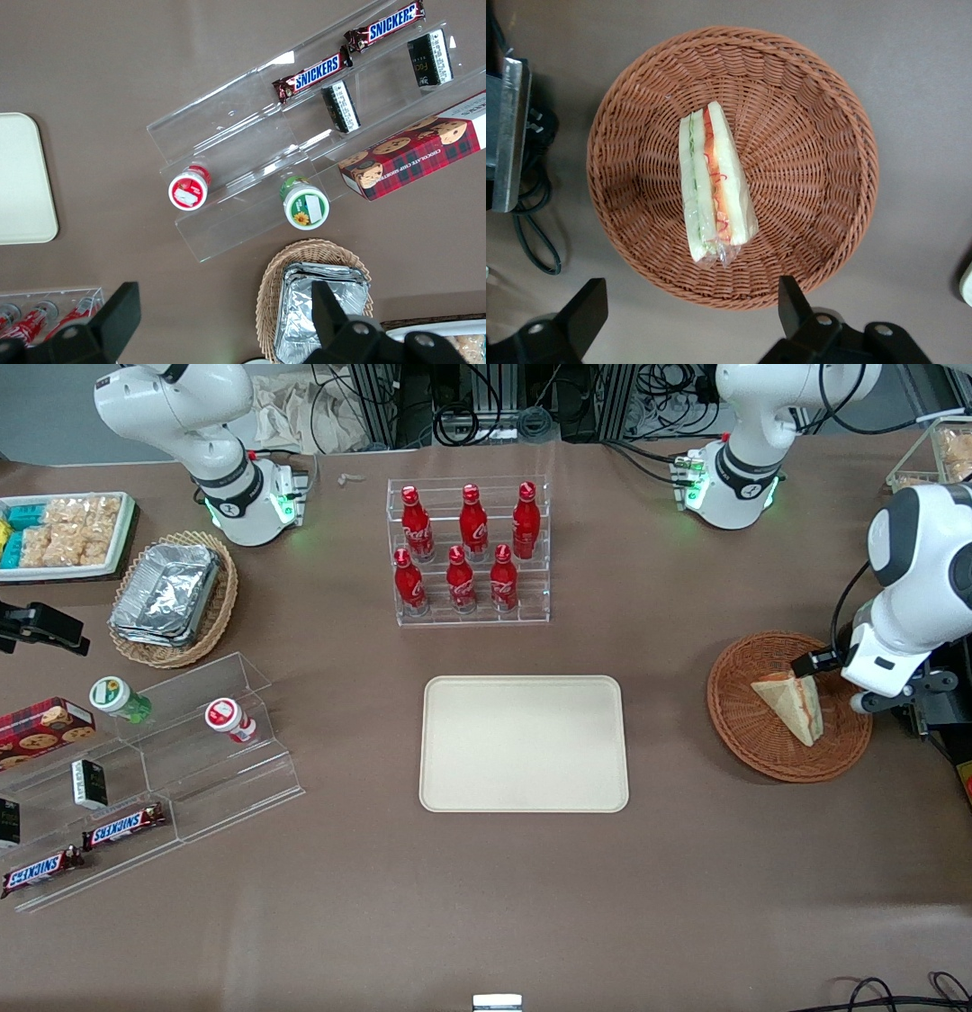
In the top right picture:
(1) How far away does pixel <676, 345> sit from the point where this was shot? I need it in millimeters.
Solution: 438
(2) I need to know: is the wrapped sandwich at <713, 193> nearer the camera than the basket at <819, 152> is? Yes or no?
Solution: Yes
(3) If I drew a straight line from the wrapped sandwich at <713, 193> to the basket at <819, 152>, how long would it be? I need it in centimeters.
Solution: 13.5
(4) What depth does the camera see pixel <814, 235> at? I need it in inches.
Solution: 13.3
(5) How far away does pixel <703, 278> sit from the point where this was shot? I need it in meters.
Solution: 0.357
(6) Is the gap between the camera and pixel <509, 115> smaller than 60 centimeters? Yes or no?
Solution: Yes
